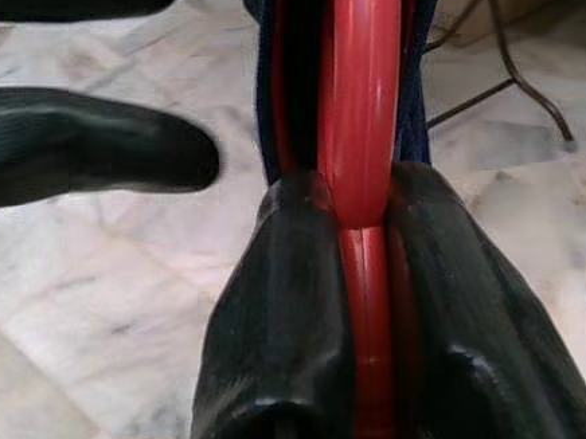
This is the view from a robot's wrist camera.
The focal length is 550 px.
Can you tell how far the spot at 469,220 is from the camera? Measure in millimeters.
74 mm

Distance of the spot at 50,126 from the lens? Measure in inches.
4.5 in

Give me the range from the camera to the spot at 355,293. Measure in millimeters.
72 mm

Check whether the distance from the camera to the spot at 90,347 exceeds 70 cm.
Yes

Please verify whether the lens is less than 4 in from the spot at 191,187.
No

